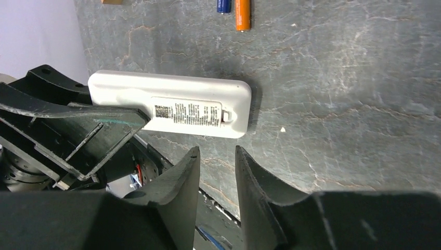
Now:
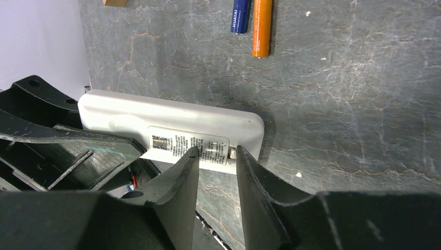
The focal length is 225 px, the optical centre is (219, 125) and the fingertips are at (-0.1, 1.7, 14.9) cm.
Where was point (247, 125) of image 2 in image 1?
[236, 90]
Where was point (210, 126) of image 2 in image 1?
[205, 93]
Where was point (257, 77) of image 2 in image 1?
[242, 50]
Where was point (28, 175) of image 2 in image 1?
[48, 148]
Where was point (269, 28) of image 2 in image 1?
[248, 5]
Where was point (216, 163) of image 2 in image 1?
[212, 126]
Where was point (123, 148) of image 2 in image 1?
[130, 117]
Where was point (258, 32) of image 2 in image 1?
[239, 8]
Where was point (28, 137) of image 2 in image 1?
[47, 113]
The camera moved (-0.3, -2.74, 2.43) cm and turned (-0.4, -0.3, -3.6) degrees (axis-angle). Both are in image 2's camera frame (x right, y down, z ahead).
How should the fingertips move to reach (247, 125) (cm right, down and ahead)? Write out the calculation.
Same point in image 1: (236, 90)
Lens distortion: small
With the camera's turn undone = (236, 90) rotated by (0.4, 0.3, 3.6) degrees = (239, 90)
Shift in y = 90 - 125 = -35 px
Pixels from centre = 90 - 125 = -35 px
Depth = (focal length · move down - pixels from centre · move ahead) / shift = (225 · (-2.74) - (-35) · 2.43) / (-35) = (-616.5 - (-85.05)) / (-35) = -531.45 / (-35) = 15.2 cm
Right of the camera = (x - centre x) · depth / focal length = (247 - 219) · 15.2 / 225 = 1.9 cm
Down from the camera = (y - centre y) · depth / focal length = (125 - 125) · 15.2 / 225 = 0.0 cm
From the fingertips = (right, down, depth) - fingertips = (1.9, 0.0, 15.2) - (-0.1, 1.7, 14.9) = (2.0, -1.7, 0.3) cm
Between the fingers? no
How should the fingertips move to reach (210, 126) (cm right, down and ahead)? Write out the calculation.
Same point in image 1: (205, 93)
Lens distortion: small
With the camera's turn undone = (205, 93) rotated by (0.4, 0.3, 3.6) degrees = (208, 91)
Shift in y = 91 - 126 = -35 px
Pixels from centre = 91 - 125 = -34 px
Depth = (focal length · move down - pixels from centre · move ahead) / shift = (225 · (-2.74) - (-34) · 2.43) / (-35) = (-616.5 - (-82.62)) / (-35) = -533.88 / (-35) = 15.3 cm
Right of the camera = (x - centre x) · depth / focal length = (210 - 219) · 15.3 / 225 = -0.6 cm
Down from the camera = (y - centre y) · depth / focal length = (126 - 125) · 15.3 / 225 = 0.1 cm
From the fingertips = (right, down, depth) - fingertips = (-0.6, 0.1, 15.3) - (-0.1, 1.7, 14.9) = (-0.5, -1.6, 0.4) cm
Between the fingers? maybe
